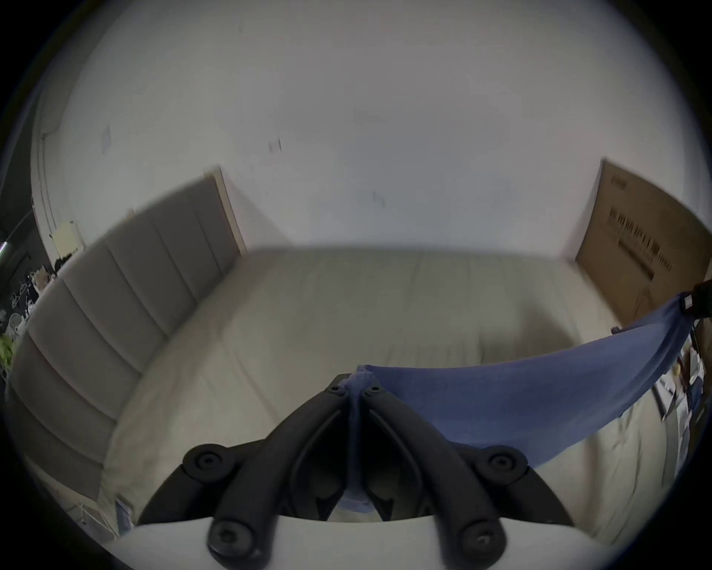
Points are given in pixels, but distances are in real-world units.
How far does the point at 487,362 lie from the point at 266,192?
2.735 ft

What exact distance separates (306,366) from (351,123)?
653 mm

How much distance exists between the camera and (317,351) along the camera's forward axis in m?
0.399

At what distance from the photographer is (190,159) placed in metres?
0.595

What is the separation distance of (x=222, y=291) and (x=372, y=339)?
0.504 meters

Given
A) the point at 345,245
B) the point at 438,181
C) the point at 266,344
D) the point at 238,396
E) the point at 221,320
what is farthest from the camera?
the point at 345,245

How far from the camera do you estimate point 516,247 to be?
25.32 inches

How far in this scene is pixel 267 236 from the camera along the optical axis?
0.800 m

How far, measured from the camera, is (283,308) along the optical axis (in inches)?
19.92

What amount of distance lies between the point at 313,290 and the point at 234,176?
0.559m

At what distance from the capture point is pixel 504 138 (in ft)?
1.430

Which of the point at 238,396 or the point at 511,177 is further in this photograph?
the point at 511,177

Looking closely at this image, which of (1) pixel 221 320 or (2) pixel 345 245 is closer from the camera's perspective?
(1) pixel 221 320

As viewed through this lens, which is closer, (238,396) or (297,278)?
(238,396)

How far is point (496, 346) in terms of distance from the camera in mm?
360

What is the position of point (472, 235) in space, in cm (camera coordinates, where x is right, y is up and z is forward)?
(41.2, 17.9, 65.9)

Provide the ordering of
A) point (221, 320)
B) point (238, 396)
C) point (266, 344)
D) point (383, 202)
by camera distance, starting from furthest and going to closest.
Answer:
point (383, 202), point (221, 320), point (266, 344), point (238, 396)

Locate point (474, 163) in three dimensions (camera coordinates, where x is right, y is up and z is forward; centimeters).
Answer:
(36.4, 37.9, 51.2)

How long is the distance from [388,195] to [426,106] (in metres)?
0.312

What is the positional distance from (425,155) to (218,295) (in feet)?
2.537

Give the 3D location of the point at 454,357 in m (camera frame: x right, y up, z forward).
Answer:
(0.187, -0.136, 0.358)

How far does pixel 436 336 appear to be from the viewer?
0.404 meters

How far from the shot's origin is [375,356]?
38.0 cm
